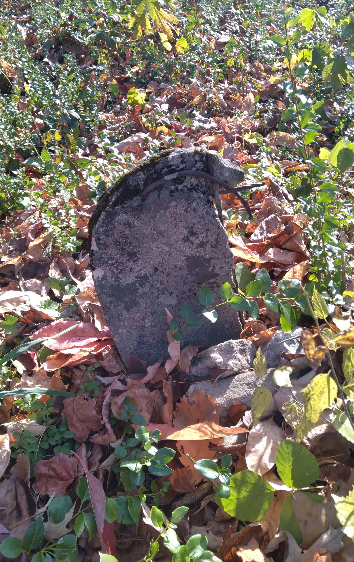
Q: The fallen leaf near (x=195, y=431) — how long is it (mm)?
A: 132 mm
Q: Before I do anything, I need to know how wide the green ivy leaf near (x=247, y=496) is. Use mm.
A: 60 mm
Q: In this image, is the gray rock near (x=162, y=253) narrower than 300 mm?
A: Yep
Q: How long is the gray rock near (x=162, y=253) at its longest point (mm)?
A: 324 mm
